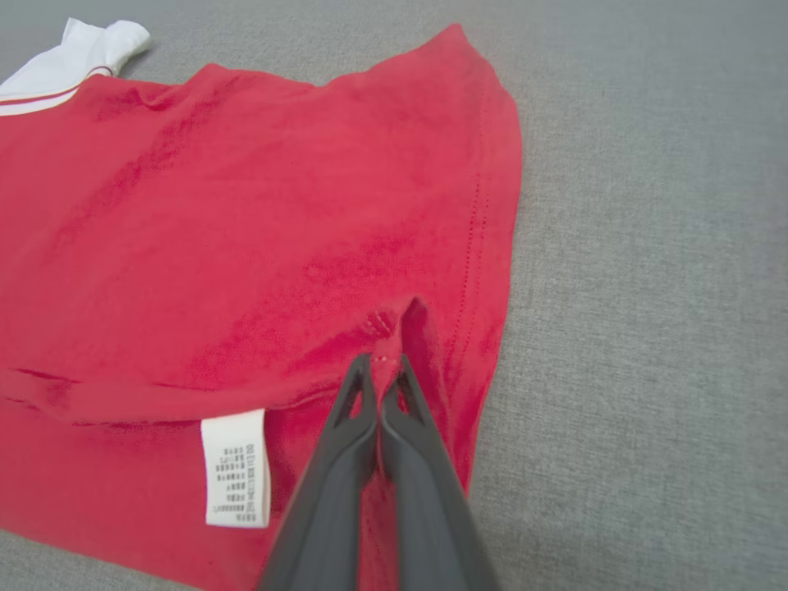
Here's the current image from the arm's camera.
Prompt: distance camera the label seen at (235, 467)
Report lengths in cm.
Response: Seen from the camera, the label seen at (235, 467) lies at a depth of 11.9 centimeters.

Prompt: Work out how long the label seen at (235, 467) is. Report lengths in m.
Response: In the real world, the longest dimension of the label seen at (235, 467) is about 0.032 meters.

